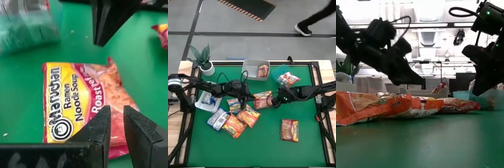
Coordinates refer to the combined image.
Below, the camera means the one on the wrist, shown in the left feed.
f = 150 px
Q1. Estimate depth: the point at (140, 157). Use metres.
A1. Estimated at 0.068 metres.

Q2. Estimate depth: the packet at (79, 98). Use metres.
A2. Estimated at 0.170 metres.

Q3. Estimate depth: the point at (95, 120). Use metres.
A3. Estimated at 0.080 metres.

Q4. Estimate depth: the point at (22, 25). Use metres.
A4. Estimated at 0.254 metres.

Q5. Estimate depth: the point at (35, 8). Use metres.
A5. Estimated at 0.248 metres.

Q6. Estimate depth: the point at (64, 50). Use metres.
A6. Estimated at 0.293 metres.

